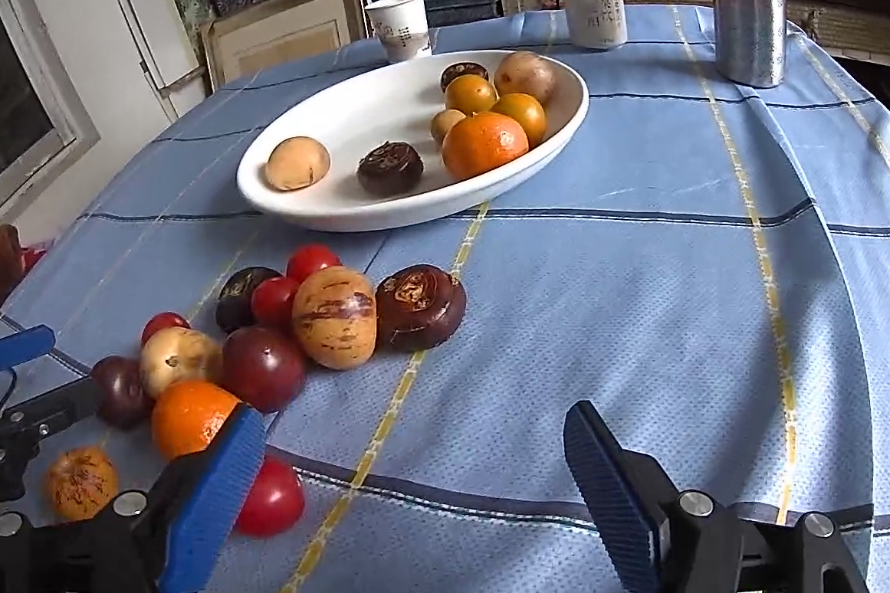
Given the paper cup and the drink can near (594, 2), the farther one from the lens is the paper cup.
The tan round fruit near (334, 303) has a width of 3 centimeters.
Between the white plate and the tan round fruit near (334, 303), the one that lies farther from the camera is the white plate.
